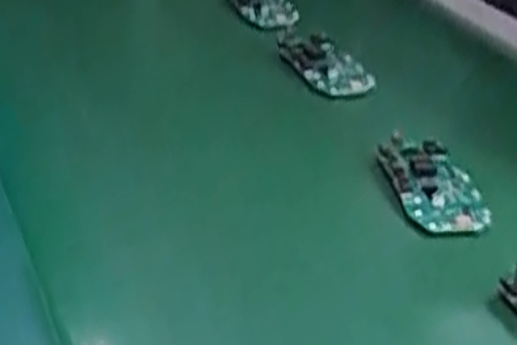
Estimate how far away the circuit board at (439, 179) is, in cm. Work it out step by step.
Edge pixels: (398, 132), (461, 234)
Real span ≈ 6.8 cm
Span in pixels = √((461 - 398)² + (234 - 132)²) = 120 px
Focal length ≈ 900 px
Distance from the camera = focal length × real span / span in pixels = 900 × 6.8 / 120 = 51.0 cm
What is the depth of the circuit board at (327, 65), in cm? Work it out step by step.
Edge pixels: (283, 33), (358, 96)
Real span ≈ 7.1 cm
Span in pixels = √((358 - 283)² + (96 - 33)²) = 98 px
Distance from the camera = focal length × real span / span in pixels = 900 × 7.1 / 98 = 65.2 cm
